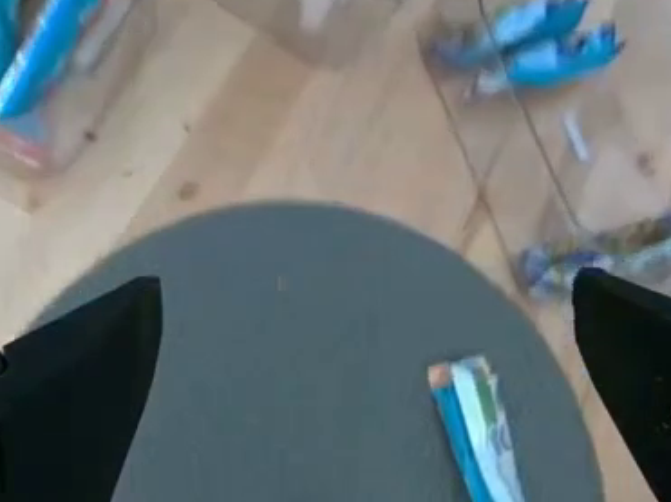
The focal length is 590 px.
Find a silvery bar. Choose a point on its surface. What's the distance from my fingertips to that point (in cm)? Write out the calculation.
Where the fingertips would meet: pixel (362, 290), depth ≈ 11.0 cm
Silvery bar: pixel (476, 427), depth ≈ 33.9 cm
Ahead = object depth − fingertip depth = 33.9 − 11.0 = 22.9 cm
Right of the fingertips ≈ 8.8 cm
Down from the fingertips ≈ 12.0 cm
Total distance = √(ahead² + right² + down²) = √(22.9² + 8.8² + 12.0²) = 27.3 cm
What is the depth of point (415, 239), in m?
0.389
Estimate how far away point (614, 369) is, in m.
0.093
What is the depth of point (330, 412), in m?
0.343
